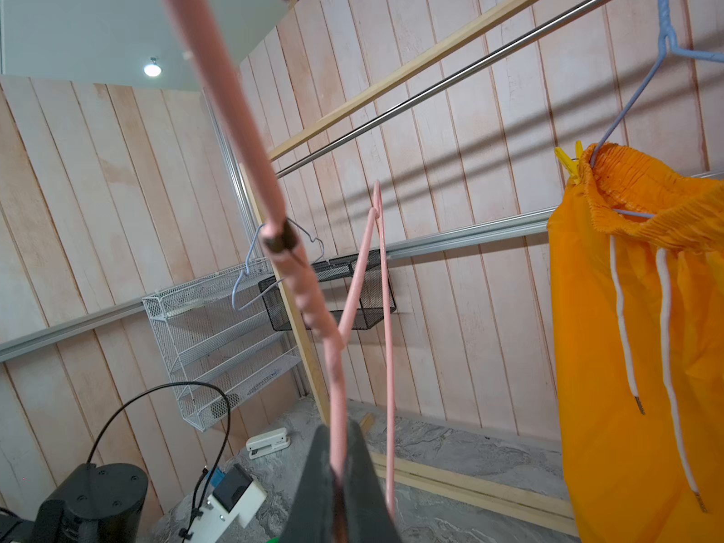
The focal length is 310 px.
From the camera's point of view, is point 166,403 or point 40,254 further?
point 166,403

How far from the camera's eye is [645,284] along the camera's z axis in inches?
12.06

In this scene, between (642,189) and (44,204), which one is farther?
(44,204)

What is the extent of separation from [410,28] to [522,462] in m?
0.74

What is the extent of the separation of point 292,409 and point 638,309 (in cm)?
85.2

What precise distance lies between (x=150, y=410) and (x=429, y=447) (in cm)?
64.3

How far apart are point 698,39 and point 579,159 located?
17.0cm

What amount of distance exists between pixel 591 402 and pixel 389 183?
0.47 meters

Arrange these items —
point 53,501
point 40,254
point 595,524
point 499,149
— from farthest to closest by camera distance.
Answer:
point 40,254, point 499,149, point 595,524, point 53,501

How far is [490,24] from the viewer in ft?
1.00

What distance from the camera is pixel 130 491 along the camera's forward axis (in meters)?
0.25

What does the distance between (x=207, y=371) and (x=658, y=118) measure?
92.0 cm

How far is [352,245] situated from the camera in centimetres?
76.0

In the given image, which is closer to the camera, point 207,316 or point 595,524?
point 595,524

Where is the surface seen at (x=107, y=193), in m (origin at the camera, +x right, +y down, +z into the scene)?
(-0.600, -0.171, 0.669)

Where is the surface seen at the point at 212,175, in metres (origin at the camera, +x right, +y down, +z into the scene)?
(-0.443, -0.264, 0.865)

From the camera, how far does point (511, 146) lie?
20.42 inches

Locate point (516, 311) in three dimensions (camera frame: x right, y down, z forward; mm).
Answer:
(279, 68, 579)

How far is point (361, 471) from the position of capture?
0.07 m

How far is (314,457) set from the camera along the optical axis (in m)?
0.08

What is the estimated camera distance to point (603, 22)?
423 mm

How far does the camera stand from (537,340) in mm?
570

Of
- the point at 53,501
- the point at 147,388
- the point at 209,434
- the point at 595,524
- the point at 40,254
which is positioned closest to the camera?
the point at 53,501
